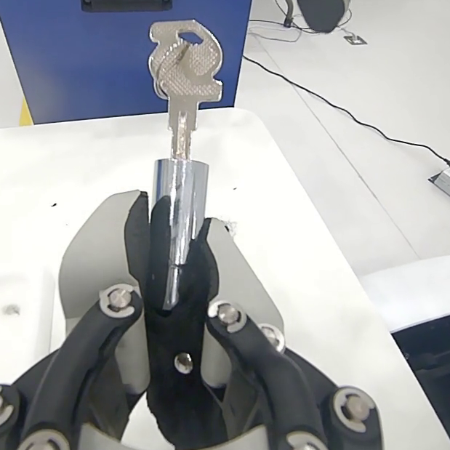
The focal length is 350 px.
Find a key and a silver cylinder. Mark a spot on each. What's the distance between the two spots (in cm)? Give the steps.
Key: pixel (183, 67), depth: about 12.5 cm
Silver cylinder: pixel (179, 179), depth: about 11.8 cm
Difference in the image plane: about 4.1 cm
Depth difference = 12.5 - 11.8 = 0.7 cm
Total distance = sqrt(difference in the image plane^2 + depth difference^2) = sqrt(4.1^2 + 0.7^2) = 4.2 cm
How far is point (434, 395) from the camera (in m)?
0.635
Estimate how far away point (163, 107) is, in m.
0.675
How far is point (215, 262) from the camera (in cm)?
10.4
